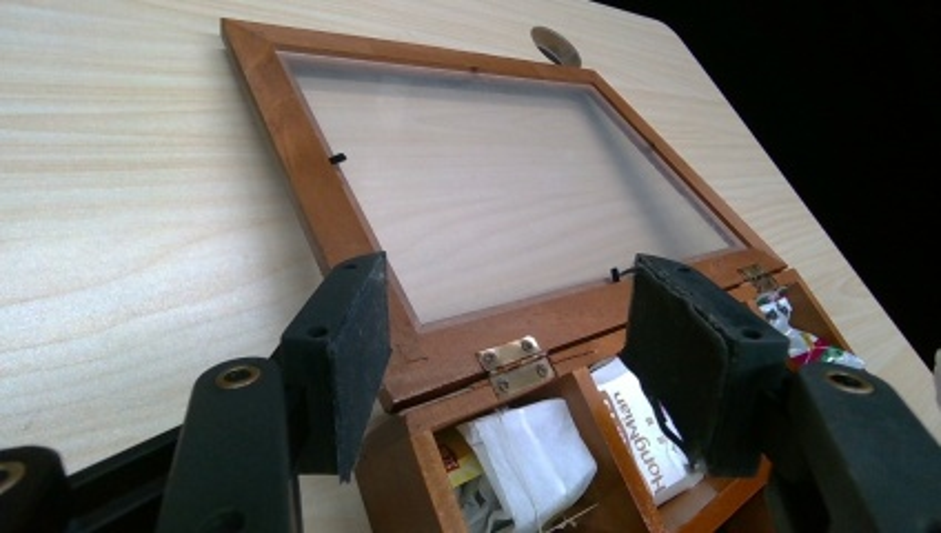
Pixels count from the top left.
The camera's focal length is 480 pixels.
the hinge seen at x=515, y=367 est. width (inches) = 0.6
